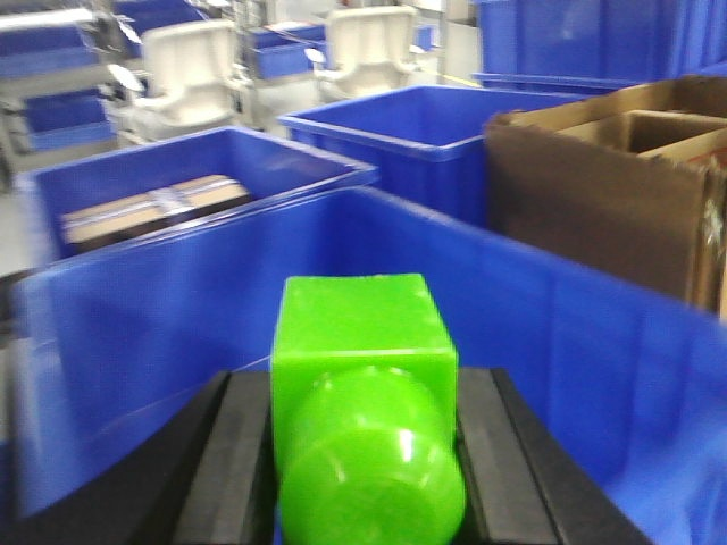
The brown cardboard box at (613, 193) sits 507 millimeters from the camera.
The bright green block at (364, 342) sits 94 millimeters from the camera.
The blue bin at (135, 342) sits 508 millimeters from the camera.
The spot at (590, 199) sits 536 millimeters from the camera.
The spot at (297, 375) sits 91 millimeters from the camera.
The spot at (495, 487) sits 77 millimeters from the camera.
